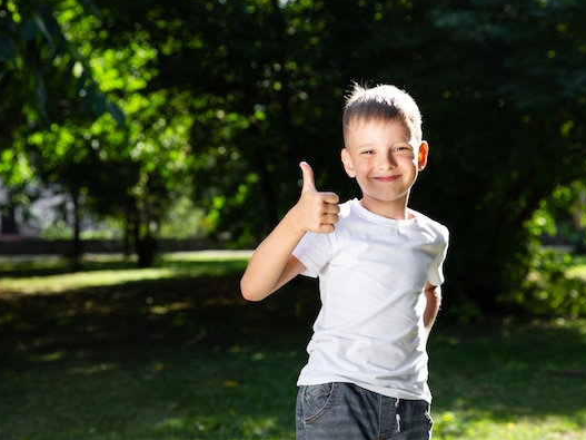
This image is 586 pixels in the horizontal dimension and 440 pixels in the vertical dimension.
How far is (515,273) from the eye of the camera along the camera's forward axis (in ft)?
49.8

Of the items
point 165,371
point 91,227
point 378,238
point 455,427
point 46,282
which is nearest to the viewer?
point 378,238

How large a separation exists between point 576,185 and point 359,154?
15.2 metres

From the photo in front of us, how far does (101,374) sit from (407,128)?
7622 mm

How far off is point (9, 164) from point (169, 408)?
17.1 meters

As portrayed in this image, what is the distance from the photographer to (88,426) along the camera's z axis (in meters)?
7.27

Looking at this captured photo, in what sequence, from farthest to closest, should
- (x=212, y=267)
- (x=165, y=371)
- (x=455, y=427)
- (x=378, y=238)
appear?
(x=212, y=267) → (x=165, y=371) → (x=455, y=427) → (x=378, y=238)

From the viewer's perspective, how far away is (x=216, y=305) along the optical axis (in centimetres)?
1714

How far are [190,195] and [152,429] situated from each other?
18.1 meters

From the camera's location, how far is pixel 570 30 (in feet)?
37.6

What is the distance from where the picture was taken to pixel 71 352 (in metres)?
11.8

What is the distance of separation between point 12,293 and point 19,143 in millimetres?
3377

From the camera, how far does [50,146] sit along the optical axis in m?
22.1

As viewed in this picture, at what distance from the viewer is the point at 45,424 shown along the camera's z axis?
24.2ft

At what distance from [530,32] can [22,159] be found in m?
17.6

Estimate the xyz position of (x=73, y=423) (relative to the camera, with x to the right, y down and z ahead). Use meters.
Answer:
(-1.72, 1.60, 7.39)

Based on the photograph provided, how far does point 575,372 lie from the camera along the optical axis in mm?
9936

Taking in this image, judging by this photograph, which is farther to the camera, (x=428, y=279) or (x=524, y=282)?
(x=524, y=282)

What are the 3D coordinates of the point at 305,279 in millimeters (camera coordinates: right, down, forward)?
(259, 1247, 19909)

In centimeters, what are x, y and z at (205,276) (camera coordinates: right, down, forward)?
(-228, 147, 2435)

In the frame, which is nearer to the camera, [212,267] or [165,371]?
[165,371]

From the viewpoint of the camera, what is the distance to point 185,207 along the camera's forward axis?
36.6 meters

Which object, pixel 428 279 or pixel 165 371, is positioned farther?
pixel 165 371
